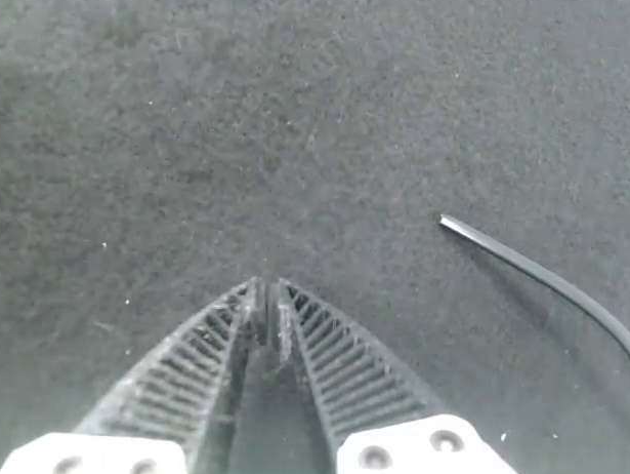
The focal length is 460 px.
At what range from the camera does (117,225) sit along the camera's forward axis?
5.50 inches

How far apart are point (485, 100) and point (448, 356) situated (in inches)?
3.77

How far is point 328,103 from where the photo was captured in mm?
163

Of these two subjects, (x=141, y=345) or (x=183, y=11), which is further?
(x=183, y=11)

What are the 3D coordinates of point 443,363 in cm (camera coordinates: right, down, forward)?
(4.2, 4.1, 15.3)

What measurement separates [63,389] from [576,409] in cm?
16.2

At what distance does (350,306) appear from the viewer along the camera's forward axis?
0.150 m

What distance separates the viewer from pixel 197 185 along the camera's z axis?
0.482ft

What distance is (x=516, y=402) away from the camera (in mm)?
156

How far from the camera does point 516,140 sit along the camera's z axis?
17.6cm

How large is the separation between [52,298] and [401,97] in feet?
0.430

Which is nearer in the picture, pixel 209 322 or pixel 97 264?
pixel 209 322

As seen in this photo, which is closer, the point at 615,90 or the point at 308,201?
the point at 308,201

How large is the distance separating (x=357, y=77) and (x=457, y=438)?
12.7 centimetres

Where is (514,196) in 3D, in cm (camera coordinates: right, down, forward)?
(7.3, -1.5, 17.1)

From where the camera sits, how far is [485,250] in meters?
0.164

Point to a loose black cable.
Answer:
(538, 275)

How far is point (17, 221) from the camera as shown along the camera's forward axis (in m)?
0.134
